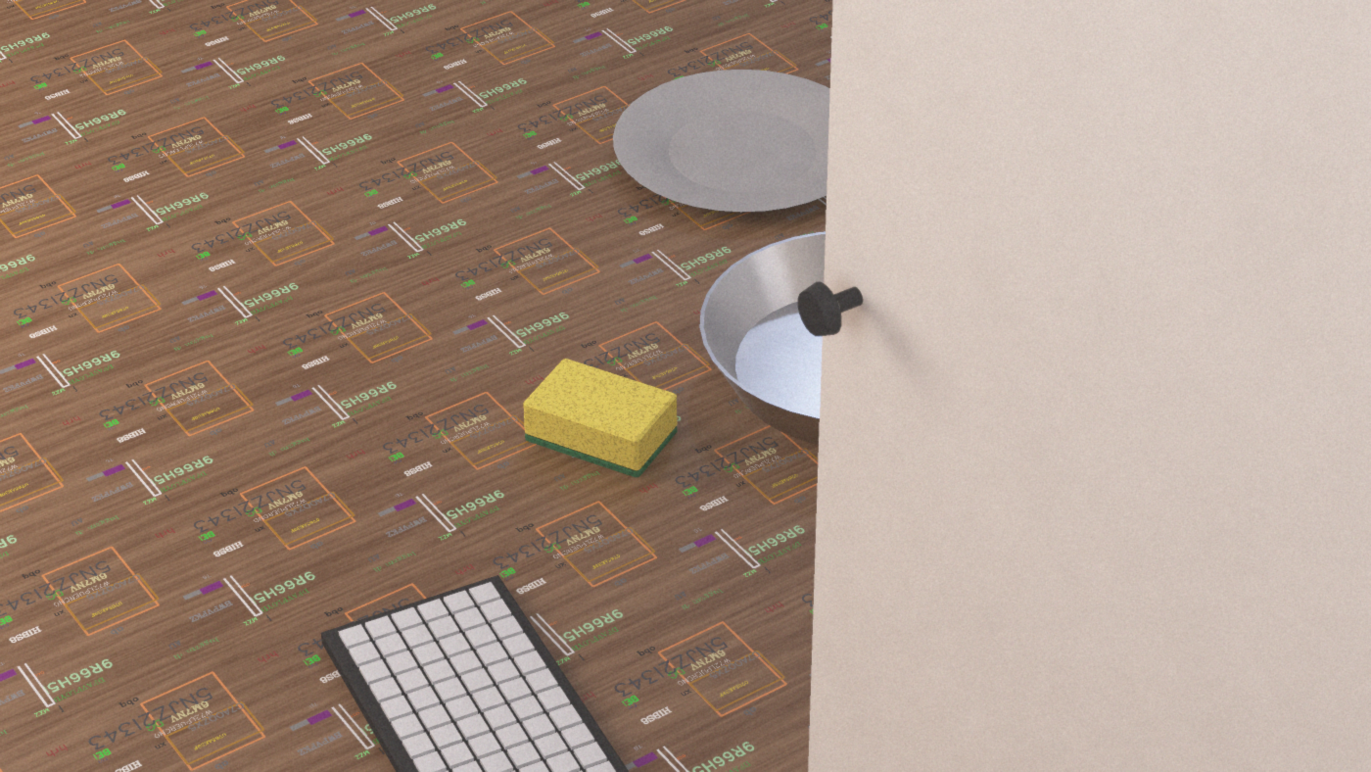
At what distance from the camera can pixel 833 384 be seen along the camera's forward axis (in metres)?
1.487

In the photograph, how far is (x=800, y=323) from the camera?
221.8cm

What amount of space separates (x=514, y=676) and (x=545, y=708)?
3.6cm

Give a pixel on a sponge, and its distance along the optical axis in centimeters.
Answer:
(600, 417), 207.6 centimeters

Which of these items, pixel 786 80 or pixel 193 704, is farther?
pixel 786 80

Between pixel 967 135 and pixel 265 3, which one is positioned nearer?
pixel 967 135

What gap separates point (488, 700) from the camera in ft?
6.151

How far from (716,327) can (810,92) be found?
0.366 m

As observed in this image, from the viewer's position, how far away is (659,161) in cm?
238.9

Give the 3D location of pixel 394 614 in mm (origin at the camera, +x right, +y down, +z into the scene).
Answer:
(-197, 154, 1940)

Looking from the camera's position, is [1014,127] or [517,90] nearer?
[1014,127]

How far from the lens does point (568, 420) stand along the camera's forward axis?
6.816ft

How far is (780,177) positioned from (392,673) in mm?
657

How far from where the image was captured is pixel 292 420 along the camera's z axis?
2.132 m

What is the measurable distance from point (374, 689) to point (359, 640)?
0.160ft

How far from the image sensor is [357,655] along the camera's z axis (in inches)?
75.14

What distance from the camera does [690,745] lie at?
1866mm

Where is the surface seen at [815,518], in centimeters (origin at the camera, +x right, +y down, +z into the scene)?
(9.2, 9.4, 204.3)
